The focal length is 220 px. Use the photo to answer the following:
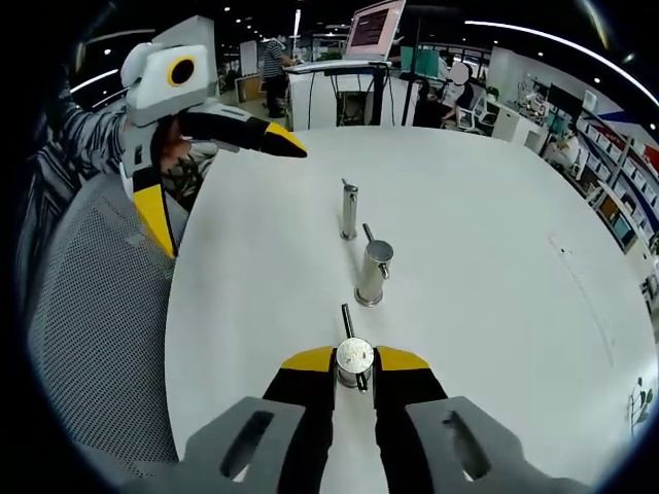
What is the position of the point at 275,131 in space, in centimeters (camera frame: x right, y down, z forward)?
(-6.2, -11.2, 17.3)

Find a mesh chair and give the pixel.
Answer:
(94, 310)

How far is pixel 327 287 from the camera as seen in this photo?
200 mm

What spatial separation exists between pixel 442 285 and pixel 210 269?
0.806ft

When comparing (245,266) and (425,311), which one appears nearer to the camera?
(425,311)

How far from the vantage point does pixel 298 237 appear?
0.240 meters

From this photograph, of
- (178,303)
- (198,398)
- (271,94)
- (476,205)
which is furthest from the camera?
(271,94)

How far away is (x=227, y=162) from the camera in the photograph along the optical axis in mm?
369

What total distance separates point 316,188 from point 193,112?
198 millimetres

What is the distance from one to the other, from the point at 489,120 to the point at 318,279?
3638 millimetres

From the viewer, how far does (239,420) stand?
45 mm

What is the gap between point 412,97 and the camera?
1545 mm

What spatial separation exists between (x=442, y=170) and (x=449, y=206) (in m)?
0.114

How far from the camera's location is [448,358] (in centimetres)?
15.5

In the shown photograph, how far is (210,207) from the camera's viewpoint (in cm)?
27.7

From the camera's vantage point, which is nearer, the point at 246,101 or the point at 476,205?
the point at 476,205

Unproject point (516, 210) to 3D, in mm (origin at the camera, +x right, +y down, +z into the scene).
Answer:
(313, -75, 295)

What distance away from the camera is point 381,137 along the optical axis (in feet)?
1.436
